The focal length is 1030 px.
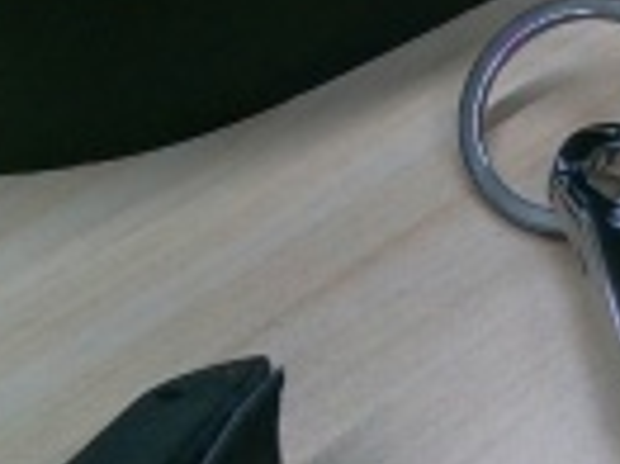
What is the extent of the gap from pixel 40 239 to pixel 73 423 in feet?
0.085

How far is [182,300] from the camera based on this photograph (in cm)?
12.5

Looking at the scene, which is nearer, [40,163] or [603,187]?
[603,187]

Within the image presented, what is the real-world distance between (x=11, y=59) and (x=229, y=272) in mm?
32

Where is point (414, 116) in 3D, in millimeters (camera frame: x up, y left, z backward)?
(15, -14, -136)

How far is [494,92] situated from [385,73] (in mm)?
15

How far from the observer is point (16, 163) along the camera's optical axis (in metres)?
0.139

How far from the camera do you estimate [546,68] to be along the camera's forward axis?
0.448 feet

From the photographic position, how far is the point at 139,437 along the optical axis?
78 mm

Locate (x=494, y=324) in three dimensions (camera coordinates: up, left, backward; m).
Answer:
(-0.010, -0.021, -0.115)

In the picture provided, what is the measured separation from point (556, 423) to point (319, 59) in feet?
0.189

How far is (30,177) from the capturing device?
0.140 meters

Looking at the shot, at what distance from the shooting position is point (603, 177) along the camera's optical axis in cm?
11.9

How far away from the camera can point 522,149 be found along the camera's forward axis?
0.130m

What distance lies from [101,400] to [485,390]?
0.042m

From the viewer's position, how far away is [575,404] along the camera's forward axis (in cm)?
10.8

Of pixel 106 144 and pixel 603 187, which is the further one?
pixel 106 144

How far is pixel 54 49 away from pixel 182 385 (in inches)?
2.07

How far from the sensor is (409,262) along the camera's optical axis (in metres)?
0.122

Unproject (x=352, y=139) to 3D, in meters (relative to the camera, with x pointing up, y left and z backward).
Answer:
(0.012, -0.006, -0.135)
